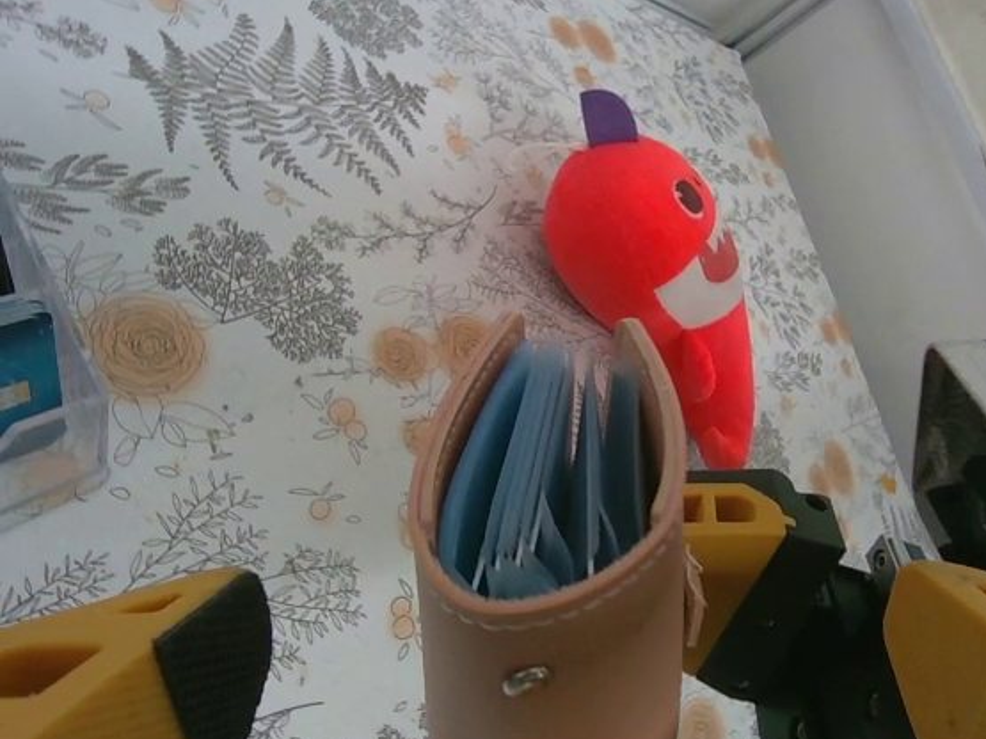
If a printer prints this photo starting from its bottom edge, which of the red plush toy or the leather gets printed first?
the leather
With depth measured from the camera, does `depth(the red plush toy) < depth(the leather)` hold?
no
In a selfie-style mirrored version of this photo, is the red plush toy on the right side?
no
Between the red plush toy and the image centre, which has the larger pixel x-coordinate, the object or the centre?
the object
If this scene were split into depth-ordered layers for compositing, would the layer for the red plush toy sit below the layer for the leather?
yes
